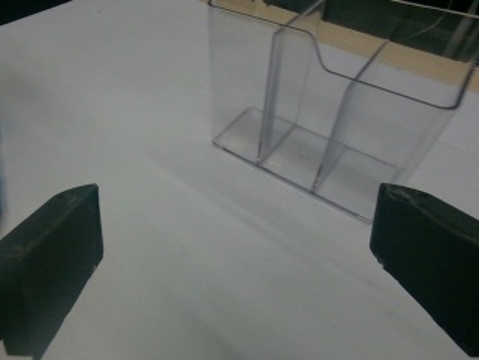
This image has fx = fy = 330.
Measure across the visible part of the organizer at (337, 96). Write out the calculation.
Real span: about 12.9 cm
Opposite edges: (214, 108), (452, 113)
Span in pixels = sqrt((452 - 214)^2 + (113 - 108)^2) = 238 px
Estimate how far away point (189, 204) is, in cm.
20.9
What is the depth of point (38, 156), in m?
0.242
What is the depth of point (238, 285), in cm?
17.3
